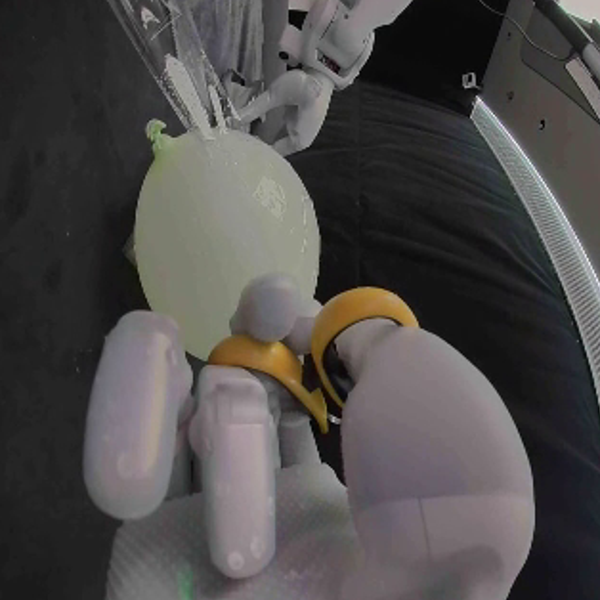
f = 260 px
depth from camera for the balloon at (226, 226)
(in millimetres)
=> 162 mm
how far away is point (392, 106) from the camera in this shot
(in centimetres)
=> 190.8 cm
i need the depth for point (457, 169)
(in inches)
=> 59.4 in
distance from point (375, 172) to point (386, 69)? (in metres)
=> 1.566 m
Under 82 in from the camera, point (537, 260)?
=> yep
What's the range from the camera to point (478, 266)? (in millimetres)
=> 1061 mm
